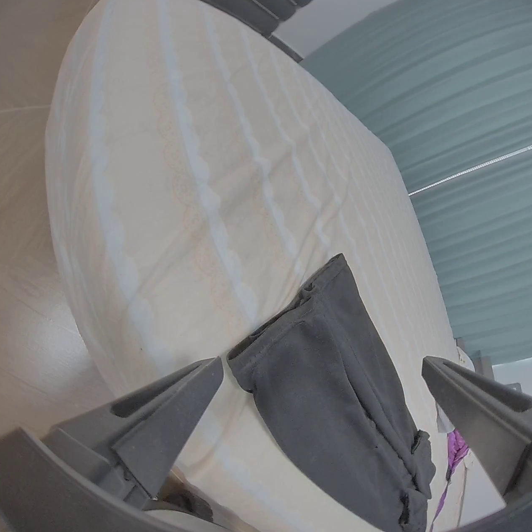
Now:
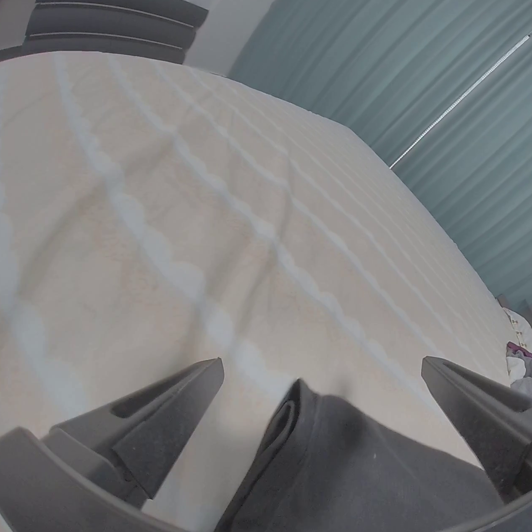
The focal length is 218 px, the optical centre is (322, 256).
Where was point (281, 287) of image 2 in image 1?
[339, 225]
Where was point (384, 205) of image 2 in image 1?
[391, 218]
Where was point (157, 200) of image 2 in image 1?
[305, 166]
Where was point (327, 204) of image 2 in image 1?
[362, 201]
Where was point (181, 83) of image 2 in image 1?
[303, 87]
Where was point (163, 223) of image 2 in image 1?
[308, 177]
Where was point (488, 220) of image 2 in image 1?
[472, 270]
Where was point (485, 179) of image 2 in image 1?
[482, 236]
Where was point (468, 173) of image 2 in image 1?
[470, 225]
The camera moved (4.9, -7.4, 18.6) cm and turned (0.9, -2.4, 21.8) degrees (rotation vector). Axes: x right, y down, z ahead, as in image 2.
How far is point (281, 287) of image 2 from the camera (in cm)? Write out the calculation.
In image 1: (339, 225)
Lens distortion: small
With the camera's turn undone = (339, 225) rotated by (-0.9, 2.4, -21.8) degrees = (336, 223)
Parallax in y = 223 − 287 = -64 px
Pixels from centre = 223 − 256 = -33 px
Depth = (focal length × move down − pixels from centre × move ahead) ÷ parallax = (218 × (-7.4) − (-33) × 18.6) ÷ (-64) = (-1613.2 − (-613.8)) ÷ (-64) = -999.4 ÷ (-64) = 15.6 cm
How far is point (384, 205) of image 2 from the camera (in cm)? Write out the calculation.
In image 1: (391, 218)
Lens distortion: small
With the camera's turn undone = (391, 218) rotated by (-0.9, 2.4, -21.8) degrees = (382, 196)
Parallax in y = 196 − 205 = -9 px, too small to triangulate
Depth ≈ 48.0 cm
